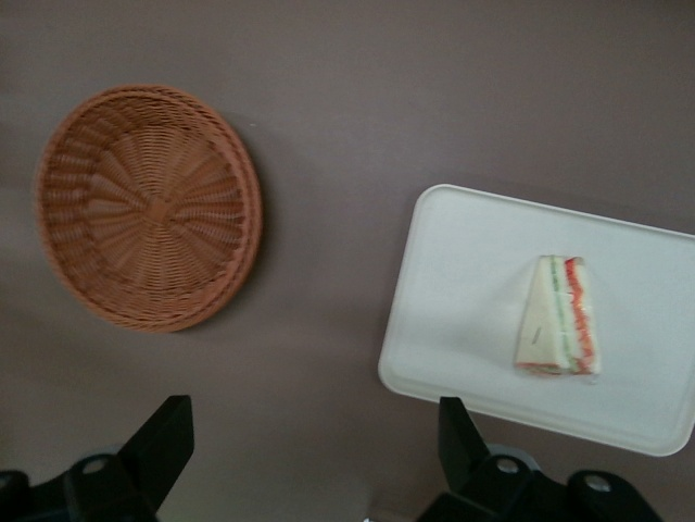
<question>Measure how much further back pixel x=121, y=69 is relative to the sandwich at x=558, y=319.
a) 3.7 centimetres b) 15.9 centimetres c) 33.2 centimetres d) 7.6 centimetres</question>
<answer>d</answer>
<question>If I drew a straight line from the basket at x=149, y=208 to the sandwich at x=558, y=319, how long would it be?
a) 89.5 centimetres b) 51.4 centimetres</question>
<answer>b</answer>
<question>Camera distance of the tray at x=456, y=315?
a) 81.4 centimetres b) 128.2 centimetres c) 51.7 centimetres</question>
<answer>c</answer>
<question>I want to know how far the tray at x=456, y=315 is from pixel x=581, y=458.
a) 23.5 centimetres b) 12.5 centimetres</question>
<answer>a</answer>
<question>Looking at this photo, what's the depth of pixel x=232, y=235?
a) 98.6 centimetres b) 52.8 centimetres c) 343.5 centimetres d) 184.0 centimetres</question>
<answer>b</answer>
